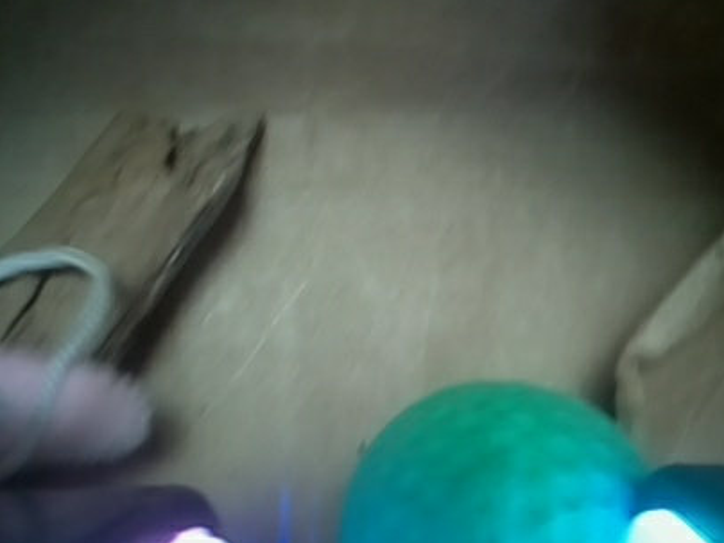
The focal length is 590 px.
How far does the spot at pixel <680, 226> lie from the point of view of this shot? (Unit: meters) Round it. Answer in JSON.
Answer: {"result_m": 0.10}
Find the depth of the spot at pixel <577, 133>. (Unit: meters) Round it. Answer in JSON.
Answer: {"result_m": 0.10}
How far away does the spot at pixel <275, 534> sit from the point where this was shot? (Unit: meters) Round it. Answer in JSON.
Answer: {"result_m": 0.08}
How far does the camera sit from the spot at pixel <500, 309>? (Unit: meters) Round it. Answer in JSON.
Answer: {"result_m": 0.09}
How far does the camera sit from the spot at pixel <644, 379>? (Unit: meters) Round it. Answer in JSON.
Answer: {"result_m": 0.08}
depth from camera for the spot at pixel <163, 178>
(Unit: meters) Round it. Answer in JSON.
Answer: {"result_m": 0.08}
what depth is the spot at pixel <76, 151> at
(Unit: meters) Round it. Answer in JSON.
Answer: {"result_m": 0.09}
